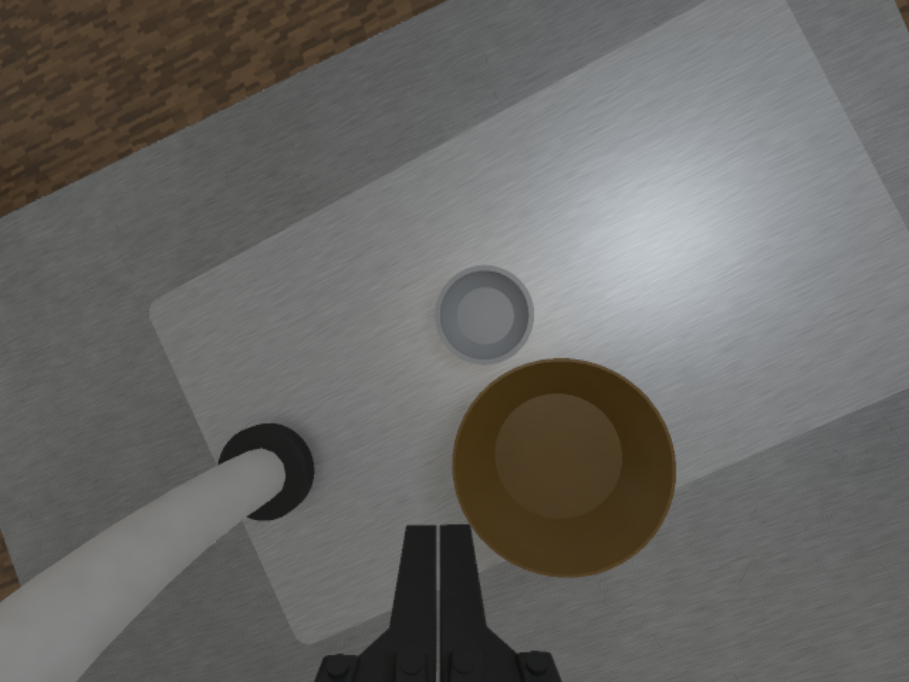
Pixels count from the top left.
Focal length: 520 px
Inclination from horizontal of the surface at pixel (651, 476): 53 degrees
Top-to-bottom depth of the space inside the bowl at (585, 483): 42 mm
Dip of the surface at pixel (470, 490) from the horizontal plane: 55 degrees
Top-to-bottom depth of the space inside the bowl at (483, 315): 18 mm
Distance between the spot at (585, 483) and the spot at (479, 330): 167 mm
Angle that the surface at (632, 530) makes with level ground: 54 degrees
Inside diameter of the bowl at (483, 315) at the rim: 78 mm
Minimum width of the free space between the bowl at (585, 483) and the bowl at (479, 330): 22 mm
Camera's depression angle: 83 degrees
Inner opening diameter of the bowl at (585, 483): 175 mm
